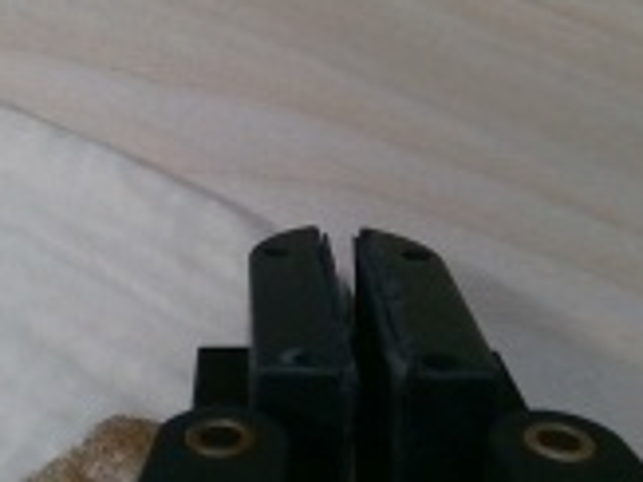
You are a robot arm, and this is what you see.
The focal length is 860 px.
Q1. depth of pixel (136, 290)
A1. 12.7 centimetres.

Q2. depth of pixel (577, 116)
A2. 13.6 centimetres.

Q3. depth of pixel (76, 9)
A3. 14.9 centimetres.

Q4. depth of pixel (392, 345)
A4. 7.8 centimetres.

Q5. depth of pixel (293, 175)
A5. 13.4 centimetres.

